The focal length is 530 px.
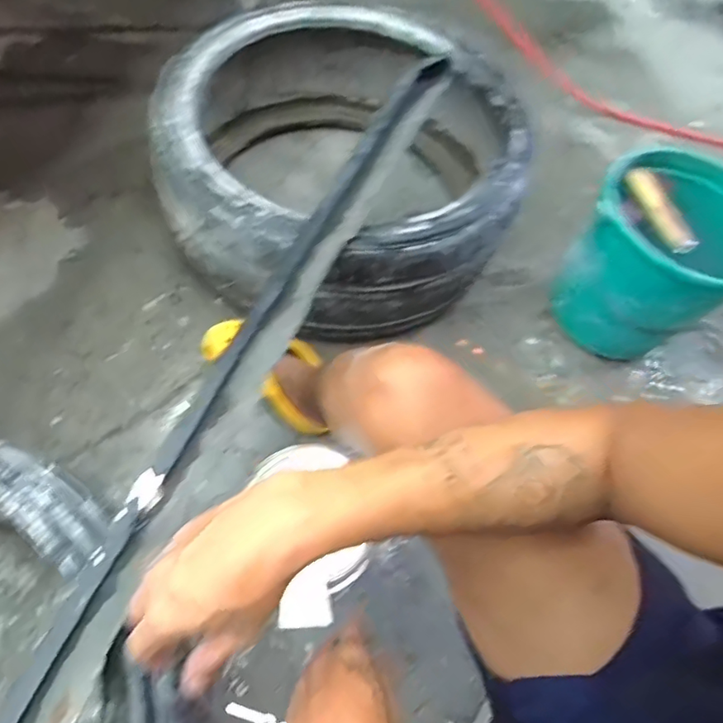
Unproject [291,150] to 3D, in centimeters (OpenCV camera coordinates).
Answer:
(-15.1, -43.9, 112.3)

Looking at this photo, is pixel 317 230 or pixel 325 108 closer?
pixel 317 230

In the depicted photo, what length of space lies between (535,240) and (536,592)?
33.47 inches

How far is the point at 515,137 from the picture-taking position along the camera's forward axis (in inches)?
35.03

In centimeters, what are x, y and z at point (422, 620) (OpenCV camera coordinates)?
(8.3, 36.0, 72.9)

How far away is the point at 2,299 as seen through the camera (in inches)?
35.15

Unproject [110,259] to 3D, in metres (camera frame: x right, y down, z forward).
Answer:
(-0.486, -0.194, 0.997)

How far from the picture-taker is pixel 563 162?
1413mm

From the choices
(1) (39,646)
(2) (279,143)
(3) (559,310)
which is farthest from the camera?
(2) (279,143)

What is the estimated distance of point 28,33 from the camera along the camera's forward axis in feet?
3.966

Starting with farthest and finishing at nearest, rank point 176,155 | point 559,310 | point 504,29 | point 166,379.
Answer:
point 504,29 → point 559,310 → point 166,379 → point 176,155

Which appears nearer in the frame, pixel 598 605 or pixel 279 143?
pixel 598 605

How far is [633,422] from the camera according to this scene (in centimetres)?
33.1

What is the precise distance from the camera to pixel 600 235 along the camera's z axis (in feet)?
2.765

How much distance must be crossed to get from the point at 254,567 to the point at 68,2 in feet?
5.193

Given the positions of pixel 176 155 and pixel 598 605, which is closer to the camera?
pixel 598 605

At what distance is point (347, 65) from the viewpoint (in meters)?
1.108

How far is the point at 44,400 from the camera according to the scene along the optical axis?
83.7 cm

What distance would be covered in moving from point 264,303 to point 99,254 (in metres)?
0.539

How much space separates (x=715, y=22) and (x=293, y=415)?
4.992 ft

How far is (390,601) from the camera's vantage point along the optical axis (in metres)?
0.731

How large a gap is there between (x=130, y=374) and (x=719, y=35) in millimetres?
1666

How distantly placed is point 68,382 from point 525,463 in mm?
737
